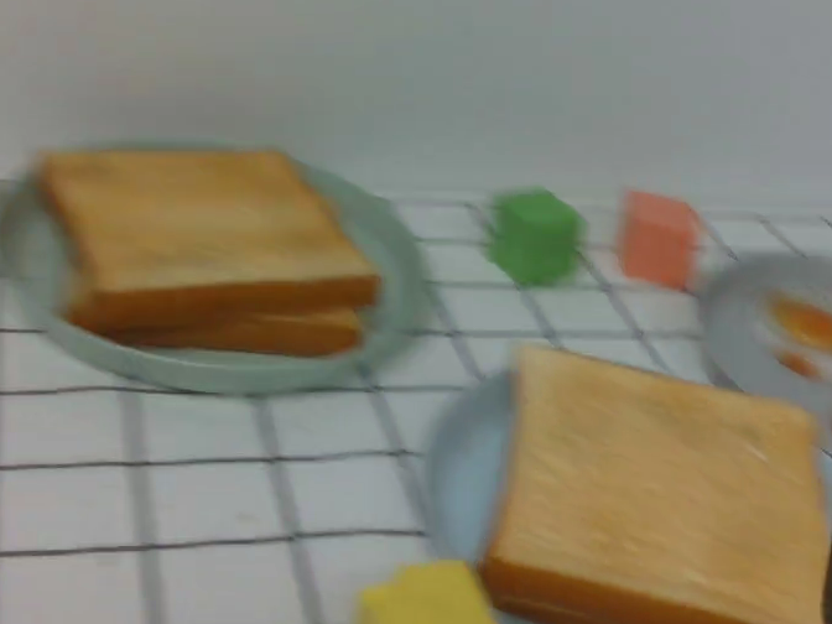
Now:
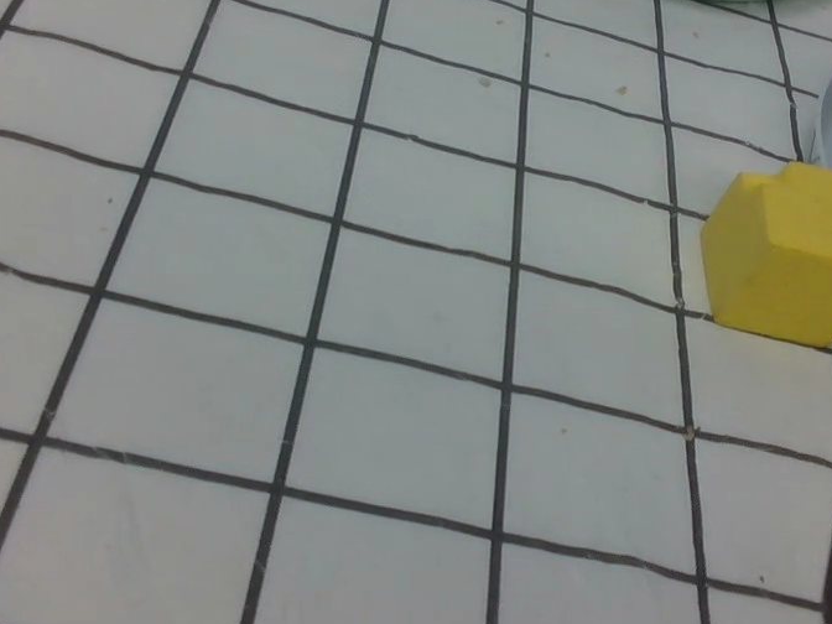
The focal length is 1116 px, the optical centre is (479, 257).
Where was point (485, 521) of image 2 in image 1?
out of view
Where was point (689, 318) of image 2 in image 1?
out of view
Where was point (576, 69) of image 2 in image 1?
[195, 510]
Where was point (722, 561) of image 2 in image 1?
out of view
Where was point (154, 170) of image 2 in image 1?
out of view
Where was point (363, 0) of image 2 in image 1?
out of view
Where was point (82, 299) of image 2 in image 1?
out of view
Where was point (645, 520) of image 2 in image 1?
out of view
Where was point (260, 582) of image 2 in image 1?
out of view
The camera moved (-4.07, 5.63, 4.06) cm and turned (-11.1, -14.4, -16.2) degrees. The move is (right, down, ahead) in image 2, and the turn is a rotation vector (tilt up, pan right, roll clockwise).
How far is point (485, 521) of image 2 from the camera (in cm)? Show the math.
In image 1: out of view, so can't triangulate
Depth ≈ 23.6 cm
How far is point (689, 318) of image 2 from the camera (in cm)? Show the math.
In image 1: out of view, so can't triangulate
Depth ≈ 30.4 cm
